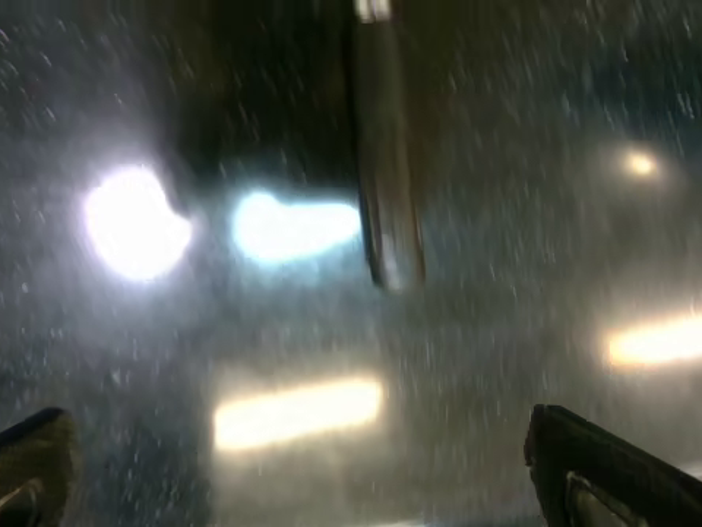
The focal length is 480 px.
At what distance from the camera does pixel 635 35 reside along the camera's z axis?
139 mm

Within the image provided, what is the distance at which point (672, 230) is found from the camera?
6.62 inches

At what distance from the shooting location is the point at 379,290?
0.162 meters

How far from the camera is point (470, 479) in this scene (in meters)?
0.206

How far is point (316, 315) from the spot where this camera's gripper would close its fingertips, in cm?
6.6

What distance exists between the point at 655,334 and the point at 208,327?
162 mm

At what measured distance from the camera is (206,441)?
0.589 feet

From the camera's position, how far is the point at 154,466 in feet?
0.595

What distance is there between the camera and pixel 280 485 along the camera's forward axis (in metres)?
0.194

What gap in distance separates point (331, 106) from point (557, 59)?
6.4cm

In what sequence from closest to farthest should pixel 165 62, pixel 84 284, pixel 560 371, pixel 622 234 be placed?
pixel 165 62 → pixel 84 284 → pixel 622 234 → pixel 560 371

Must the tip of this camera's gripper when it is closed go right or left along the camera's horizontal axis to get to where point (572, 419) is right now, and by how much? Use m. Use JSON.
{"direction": "right", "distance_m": 0.051}

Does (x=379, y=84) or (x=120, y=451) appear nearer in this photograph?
(x=379, y=84)

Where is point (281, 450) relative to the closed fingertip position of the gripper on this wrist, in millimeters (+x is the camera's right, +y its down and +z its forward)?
(-18, 42, 87)

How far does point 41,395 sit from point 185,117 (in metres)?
0.114

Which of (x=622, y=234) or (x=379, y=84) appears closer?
(x=379, y=84)

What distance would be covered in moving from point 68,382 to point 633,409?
217 mm

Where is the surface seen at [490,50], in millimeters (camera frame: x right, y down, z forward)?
(38, -58, 135)

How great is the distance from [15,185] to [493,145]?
0.141 meters

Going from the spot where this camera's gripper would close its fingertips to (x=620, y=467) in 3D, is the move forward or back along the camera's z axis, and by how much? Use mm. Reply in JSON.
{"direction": "back", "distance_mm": 21}

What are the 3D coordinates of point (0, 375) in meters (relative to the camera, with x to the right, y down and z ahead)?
(-0.123, 0.039, 0.155)

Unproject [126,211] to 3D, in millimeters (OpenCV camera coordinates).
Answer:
(-68, -16, 138)

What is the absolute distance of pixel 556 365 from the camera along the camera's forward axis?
186 millimetres

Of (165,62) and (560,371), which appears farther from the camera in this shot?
(560,371)

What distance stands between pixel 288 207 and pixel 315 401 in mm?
77

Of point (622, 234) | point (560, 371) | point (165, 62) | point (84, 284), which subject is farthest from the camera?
point (560, 371)

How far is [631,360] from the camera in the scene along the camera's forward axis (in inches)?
7.48
